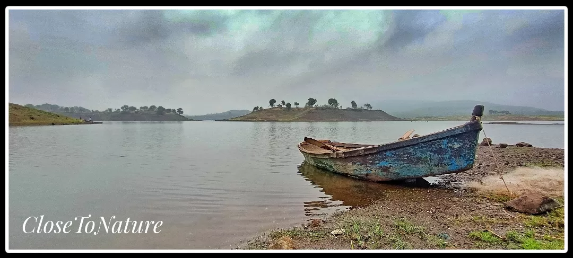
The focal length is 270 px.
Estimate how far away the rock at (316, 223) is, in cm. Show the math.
Opposite edges: (306, 224), (324, 221)
Actual span ≈ 34.9 cm
Span in pixels = √((324 − 306)² + (224 − 221)²) = 18 px
Distance from the camera = focal length × actual span ÷ span in pixels = 270 × 34.9 ÷ 18 = 523.5 cm
